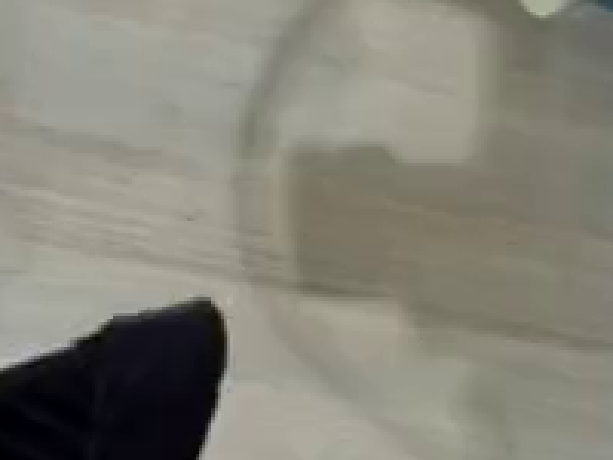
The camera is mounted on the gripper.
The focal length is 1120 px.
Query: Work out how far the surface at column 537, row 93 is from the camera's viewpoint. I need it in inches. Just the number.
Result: 17.0
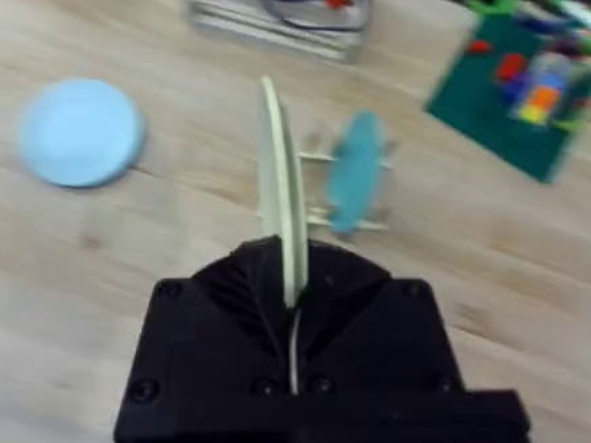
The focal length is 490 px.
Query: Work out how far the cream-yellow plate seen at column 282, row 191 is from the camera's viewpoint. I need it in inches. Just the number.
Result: 6.9
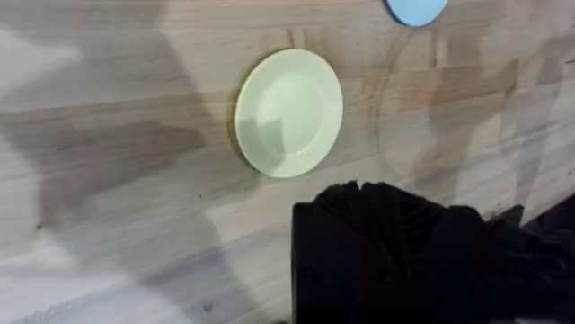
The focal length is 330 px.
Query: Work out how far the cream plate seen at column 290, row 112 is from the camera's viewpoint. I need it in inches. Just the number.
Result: 11.8
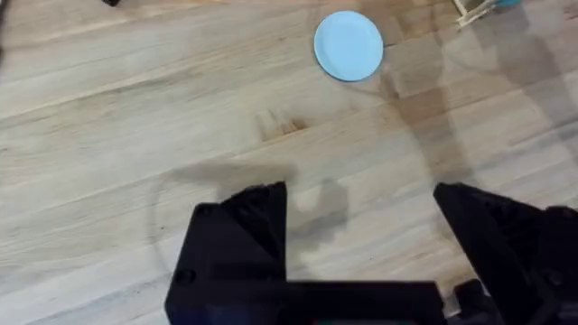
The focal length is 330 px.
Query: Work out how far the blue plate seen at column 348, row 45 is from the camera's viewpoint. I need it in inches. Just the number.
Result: 20.8
